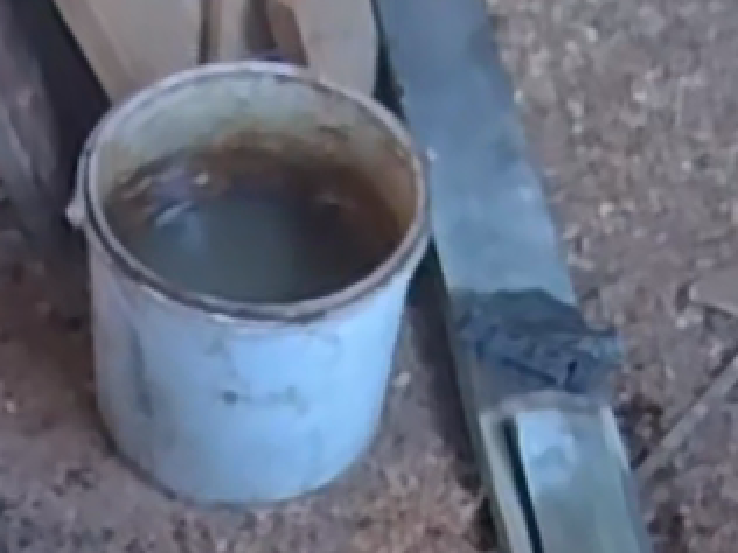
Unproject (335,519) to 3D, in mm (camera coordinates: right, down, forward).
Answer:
(-19, 138, 854)

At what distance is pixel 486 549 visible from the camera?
2.734 feet

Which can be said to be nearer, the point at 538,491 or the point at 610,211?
the point at 538,491

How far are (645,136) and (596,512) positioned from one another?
355 millimetres

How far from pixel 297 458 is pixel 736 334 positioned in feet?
0.973

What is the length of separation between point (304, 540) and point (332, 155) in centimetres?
21.7

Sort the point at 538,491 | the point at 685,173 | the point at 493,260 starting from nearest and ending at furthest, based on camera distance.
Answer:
the point at 538,491, the point at 493,260, the point at 685,173

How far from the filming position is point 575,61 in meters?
1.117

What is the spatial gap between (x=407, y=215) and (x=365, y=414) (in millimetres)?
117

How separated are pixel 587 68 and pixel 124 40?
0.388m

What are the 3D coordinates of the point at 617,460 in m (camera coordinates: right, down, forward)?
(0.135, 0.101, 0.833)

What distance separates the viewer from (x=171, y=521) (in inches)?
33.14

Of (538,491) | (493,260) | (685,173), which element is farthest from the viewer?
(685,173)

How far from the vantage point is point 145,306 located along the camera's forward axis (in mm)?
834

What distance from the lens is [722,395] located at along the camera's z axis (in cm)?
92.7

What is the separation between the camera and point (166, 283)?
0.833 meters

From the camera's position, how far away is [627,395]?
36.29 inches

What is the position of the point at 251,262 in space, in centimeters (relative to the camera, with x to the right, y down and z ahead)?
(-6.6, -0.8, 84.8)

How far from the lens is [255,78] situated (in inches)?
32.71

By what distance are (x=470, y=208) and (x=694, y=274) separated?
0.502 feet

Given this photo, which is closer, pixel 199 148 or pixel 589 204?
pixel 199 148

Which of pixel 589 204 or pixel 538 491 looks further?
pixel 589 204

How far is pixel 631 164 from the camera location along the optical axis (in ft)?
3.488
